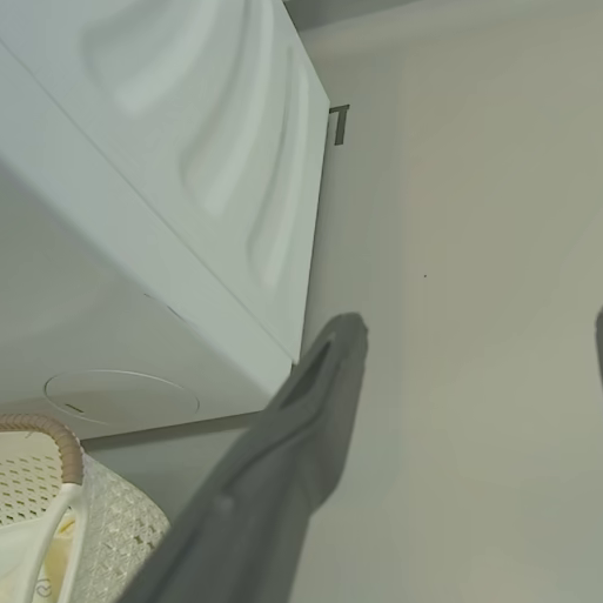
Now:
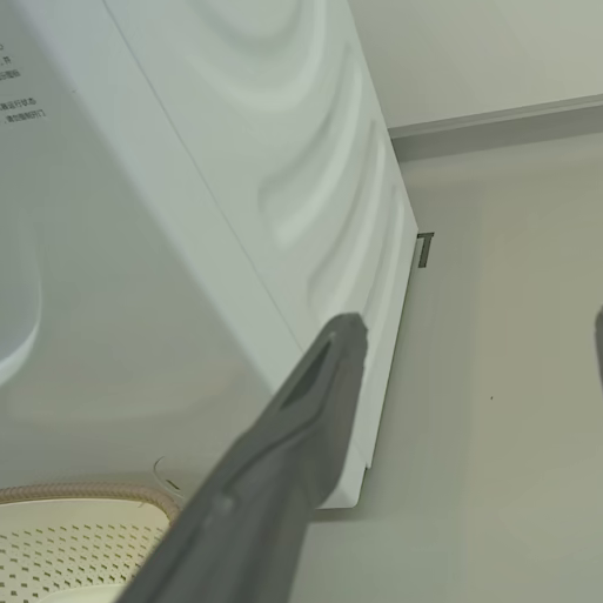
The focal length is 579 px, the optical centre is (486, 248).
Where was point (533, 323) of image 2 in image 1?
[465, 191]
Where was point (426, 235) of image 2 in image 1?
[340, 109]
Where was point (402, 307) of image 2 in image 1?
[319, 191]
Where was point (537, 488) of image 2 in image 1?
[480, 361]
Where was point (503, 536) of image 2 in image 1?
[447, 414]
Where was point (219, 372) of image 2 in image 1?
[73, 277]
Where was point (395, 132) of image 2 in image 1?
out of view
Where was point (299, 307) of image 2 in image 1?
[171, 192]
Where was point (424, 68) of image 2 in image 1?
out of view
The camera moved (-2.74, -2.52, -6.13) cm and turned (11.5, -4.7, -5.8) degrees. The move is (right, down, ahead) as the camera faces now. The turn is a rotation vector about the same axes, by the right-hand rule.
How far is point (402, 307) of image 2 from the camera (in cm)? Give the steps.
In image 1: (319, 191)
Lens distortion: small
Without the rotation = (319, 191) rotated by (-11.5, 4.7, 5.8) degrees = (370, 294)
Disparity in x = 370 - 402 = -32 px
Pixels from centre = 370 - 486 = -116 px
Depth = (focal length * move right - pixels from centre * move ahead) / disparity = (579 * (-2.74) - (-116) * (-6.13)) / (-32) = (-1586.46 - 711.08) / (-32) = -2297.54 / (-32) = 71.8 cm
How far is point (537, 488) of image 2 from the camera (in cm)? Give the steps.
In image 1: (480, 361)
Lens distortion: small
Without the rotation = (480, 361) rotated by (-11.5, 4.7, 5.8) degrees = (510, 490)
Disparity in x = 510 - 537 = -27 px
Pixels from centre = 510 - 486 = 24 px
Depth = (focal length * move right - pixels from centre * move ahead) / disparity = (579 * (-2.74) - 24 * (-6.13)) / (-27) = (-1586.46 - (-147.12)) / (-27) = -1439.34 / (-27) = 53.3 cm
